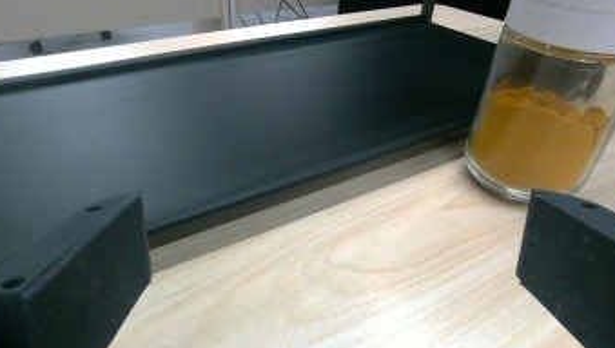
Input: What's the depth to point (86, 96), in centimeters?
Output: Estimated at 25.3 centimeters.
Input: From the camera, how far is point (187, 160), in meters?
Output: It's 0.200 meters away.
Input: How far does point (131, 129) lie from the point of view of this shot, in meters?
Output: About 0.223 meters.
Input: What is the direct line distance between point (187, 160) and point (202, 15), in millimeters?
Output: It's about 1477 millimeters.
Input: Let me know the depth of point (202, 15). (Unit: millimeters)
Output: That's 1504 millimeters.
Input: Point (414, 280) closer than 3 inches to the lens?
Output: No.
